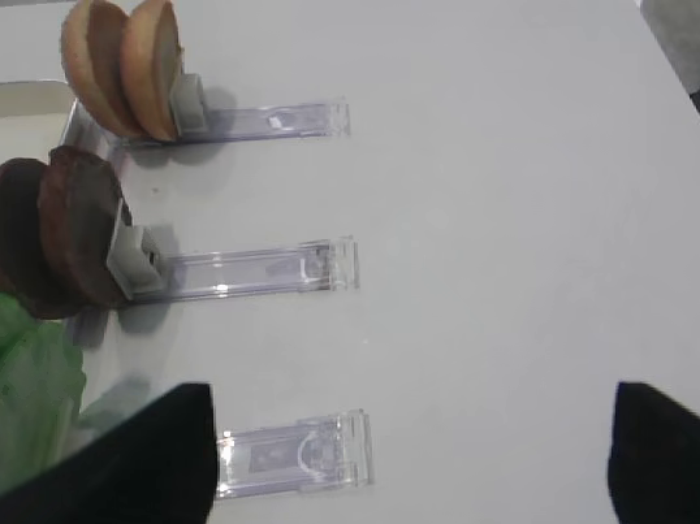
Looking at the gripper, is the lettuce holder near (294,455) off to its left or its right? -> left
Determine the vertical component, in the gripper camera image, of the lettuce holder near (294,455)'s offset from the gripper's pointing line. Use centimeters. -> down 12.1
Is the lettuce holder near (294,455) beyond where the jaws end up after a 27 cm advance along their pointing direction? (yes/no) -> No.
